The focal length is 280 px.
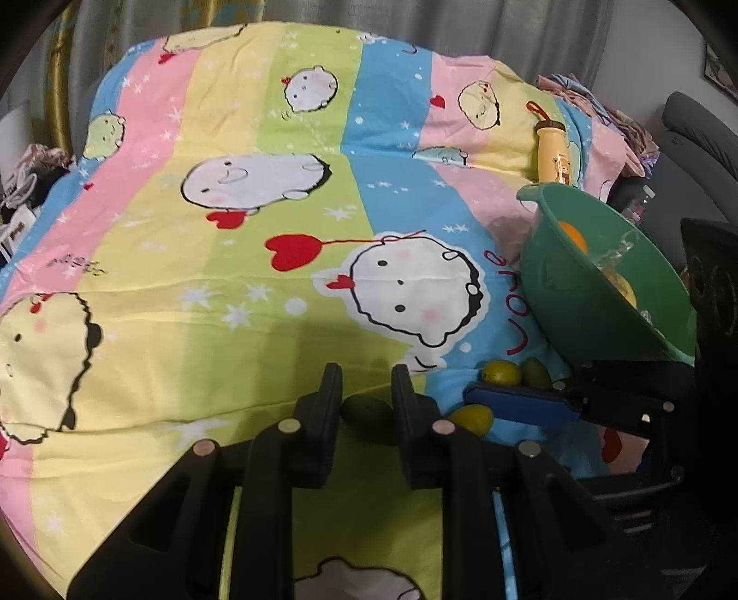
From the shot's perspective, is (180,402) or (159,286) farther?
(159,286)

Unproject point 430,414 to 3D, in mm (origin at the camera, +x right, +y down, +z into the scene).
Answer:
(20, 38, 89)

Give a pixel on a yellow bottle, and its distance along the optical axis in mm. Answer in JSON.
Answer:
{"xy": [554, 152], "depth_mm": 379}

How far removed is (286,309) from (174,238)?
0.399 feet

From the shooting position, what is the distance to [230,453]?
0.07 metres

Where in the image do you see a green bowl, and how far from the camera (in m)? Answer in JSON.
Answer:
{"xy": [554, 295], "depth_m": 0.160}

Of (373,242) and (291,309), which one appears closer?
(291,309)

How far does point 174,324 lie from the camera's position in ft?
0.44

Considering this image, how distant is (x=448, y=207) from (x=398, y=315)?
0.17 meters

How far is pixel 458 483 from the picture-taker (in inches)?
2.20

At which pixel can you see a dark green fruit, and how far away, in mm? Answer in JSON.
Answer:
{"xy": [369, 413], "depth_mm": 111}

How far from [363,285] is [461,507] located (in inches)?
5.82

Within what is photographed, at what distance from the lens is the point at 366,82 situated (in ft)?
1.06

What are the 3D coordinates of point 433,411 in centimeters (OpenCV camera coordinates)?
(2.2, 3.8, 9.2)

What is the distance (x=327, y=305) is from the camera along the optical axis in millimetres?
166

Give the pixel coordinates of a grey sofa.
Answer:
(701, 124)

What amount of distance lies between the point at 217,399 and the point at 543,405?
0.15 metres

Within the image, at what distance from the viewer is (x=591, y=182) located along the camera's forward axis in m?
0.51

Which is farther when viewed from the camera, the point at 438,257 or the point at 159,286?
the point at 438,257

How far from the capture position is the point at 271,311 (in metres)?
0.15

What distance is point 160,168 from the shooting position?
0.25 m
